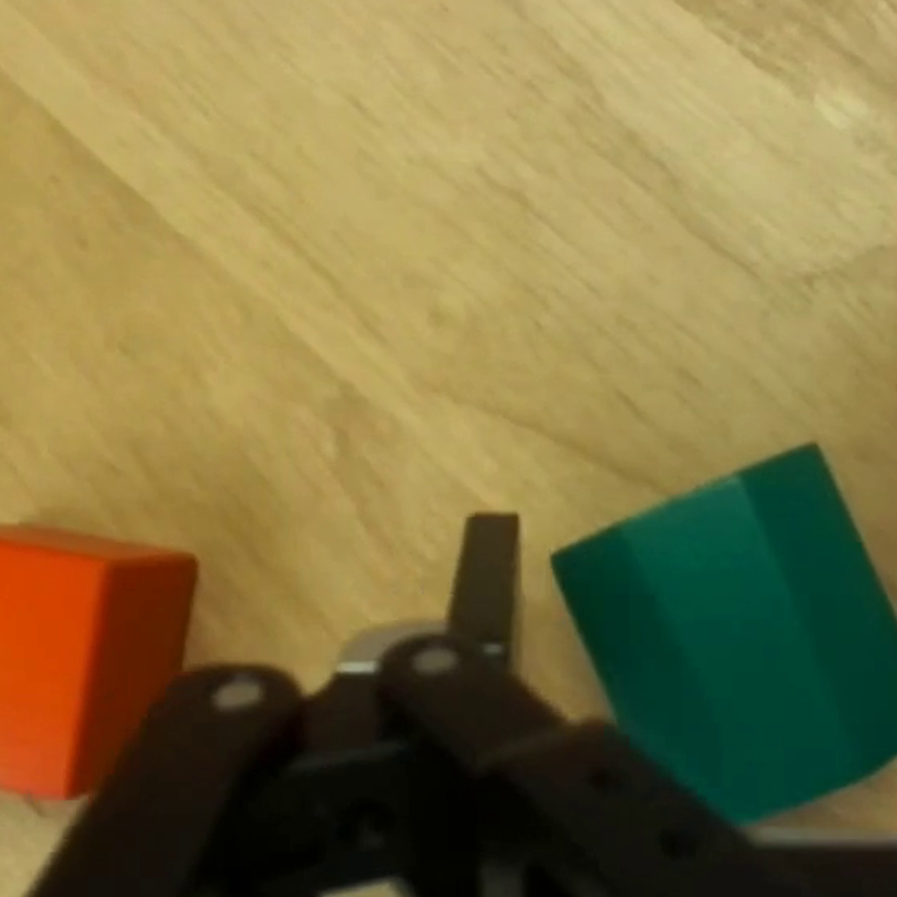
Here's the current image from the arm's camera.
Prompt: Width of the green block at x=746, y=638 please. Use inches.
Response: 1.4 in

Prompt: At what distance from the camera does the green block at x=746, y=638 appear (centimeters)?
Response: 13.7 cm

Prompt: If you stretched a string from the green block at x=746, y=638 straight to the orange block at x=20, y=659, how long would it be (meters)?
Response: 0.098 m

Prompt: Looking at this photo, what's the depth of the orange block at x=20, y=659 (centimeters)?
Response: 16.0 cm

